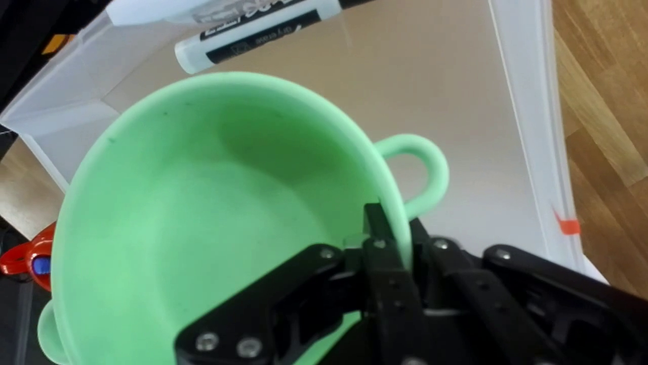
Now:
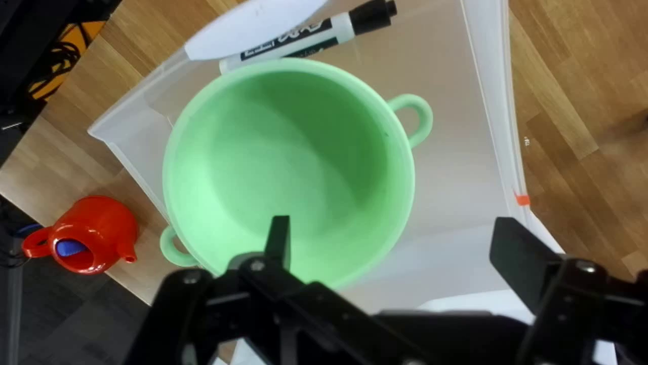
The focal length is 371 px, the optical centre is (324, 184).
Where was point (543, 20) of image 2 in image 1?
[582, 21]
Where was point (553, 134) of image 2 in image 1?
[594, 155]
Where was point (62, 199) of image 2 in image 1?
[48, 213]
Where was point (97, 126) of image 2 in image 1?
[9, 114]
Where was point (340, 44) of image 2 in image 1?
[324, 22]
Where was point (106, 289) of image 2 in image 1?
hidden
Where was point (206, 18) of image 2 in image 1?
hidden
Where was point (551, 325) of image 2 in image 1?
on the gripper
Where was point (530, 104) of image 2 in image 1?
[568, 118]
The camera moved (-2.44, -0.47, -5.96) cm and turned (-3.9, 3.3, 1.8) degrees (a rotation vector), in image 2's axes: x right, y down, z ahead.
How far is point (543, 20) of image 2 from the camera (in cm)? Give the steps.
Match in image 1: (582, 21)
Lens distortion: small
Without the rotation = (582, 21) rotated by (3.9, -3.3, -1.8) degrees = (554, -11)
Disparity in y = -11 − 20 = -31 px
Pixels from centre = -11 − 184 = -195 px
Depth = (focal length × move down − pixels from centre × move ahead) ÷ disparity = (371 × (-0.47) − (-195) × (-5.96)) ÷ (-31) = (-174.37 − 1162.2) ÷ (-31) = -1336.57 ÷ (-31) = 43.1 cm
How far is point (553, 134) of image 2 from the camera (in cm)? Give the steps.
Match in image 1: (594, 155)
Lens distortion: small
Without the rotation = (594, 155) rotated by (3.9, -3.3, -1.8) degrees = (563, 123)
Disparity in y = 123 − 134 = -11 px
Pixels from centre = 123 − 184 = -61 px
Depth = (focal length × move down − pixels from centre × move ahead) ÷ disparity = (371 × (-0.47) − (-61) × (-5.96)) ÷ (-11) = (-174.37 − 363.56) ÷ (-11) = -537.93 ÷ (-11) = 48.9 cm
